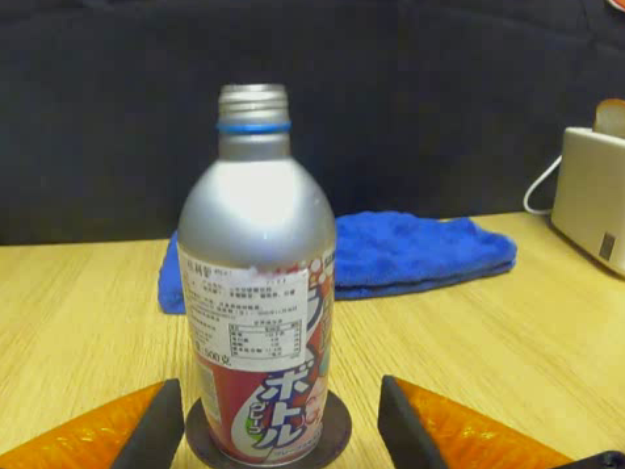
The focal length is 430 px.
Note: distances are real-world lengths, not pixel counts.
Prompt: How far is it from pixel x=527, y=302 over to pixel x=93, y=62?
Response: 54.5cm

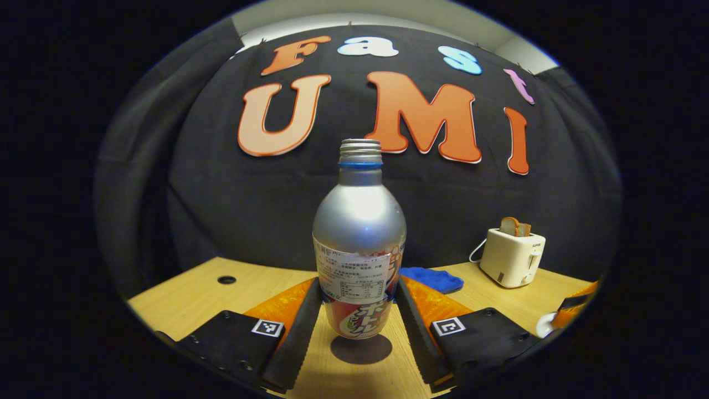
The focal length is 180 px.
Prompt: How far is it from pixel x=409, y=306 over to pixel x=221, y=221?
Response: 60.3cm

